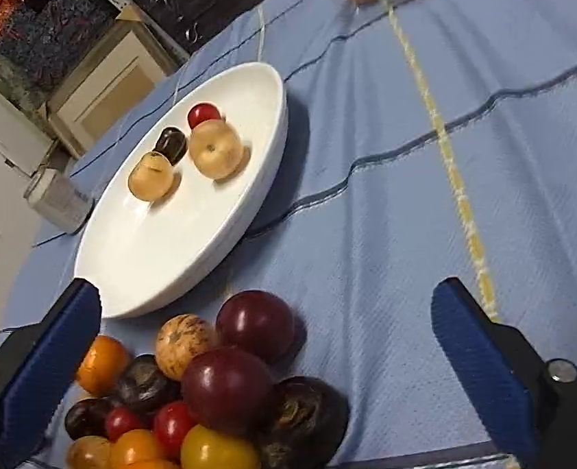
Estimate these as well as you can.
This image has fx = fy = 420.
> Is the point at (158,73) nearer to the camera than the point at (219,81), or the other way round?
the point at (219,81)
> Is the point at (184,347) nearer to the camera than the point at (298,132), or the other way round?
the point at (184,347)
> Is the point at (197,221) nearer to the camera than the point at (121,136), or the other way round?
the point at (197,221)
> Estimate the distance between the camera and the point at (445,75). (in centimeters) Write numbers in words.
twenty-four centimetres
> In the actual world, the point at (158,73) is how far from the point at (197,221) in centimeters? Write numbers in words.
one hundred sixteen centimetres
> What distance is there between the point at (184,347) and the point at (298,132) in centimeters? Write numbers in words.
eighteen centimetres
